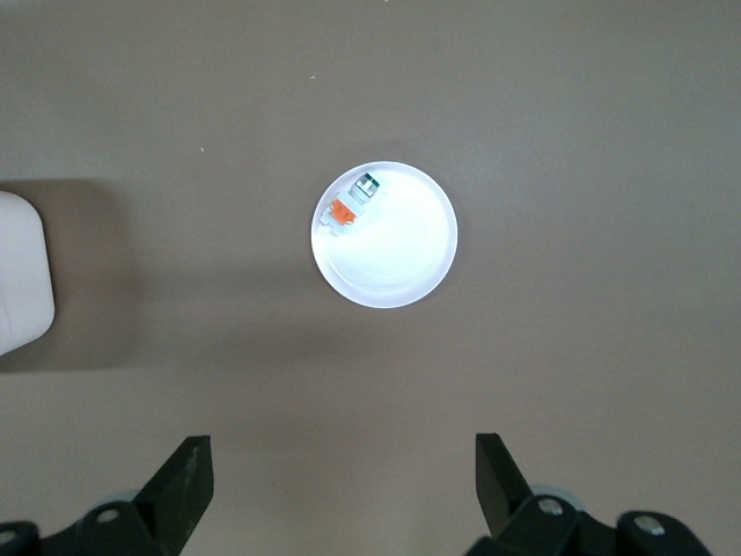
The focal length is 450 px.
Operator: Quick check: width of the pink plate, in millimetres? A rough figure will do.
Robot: My estimate is 187 mm.
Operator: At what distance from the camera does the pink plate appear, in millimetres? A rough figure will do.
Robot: The depth is 585 mm.
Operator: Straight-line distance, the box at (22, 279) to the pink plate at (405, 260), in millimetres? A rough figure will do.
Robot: Just about 468 mm.
